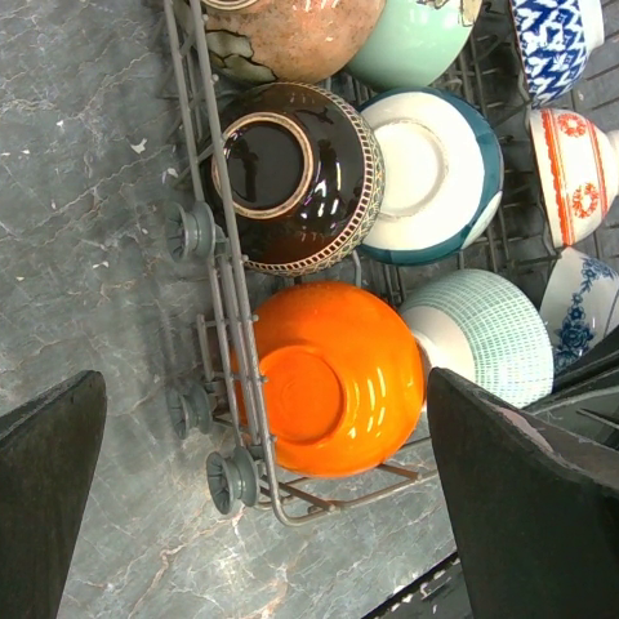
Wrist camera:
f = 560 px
(1) Sideways adjustment for the orange bowl near column 339, row 357?
Solution: right by 0.038 metres
(2) Fingertips to the teal bowl near column 408, row 54, what's the distance?
Solution: 0.254 metres
(3) How far past the fingertips, in the pointing direction, is the orange bowl near column 339, row 357?
Solution: 0.084 metres
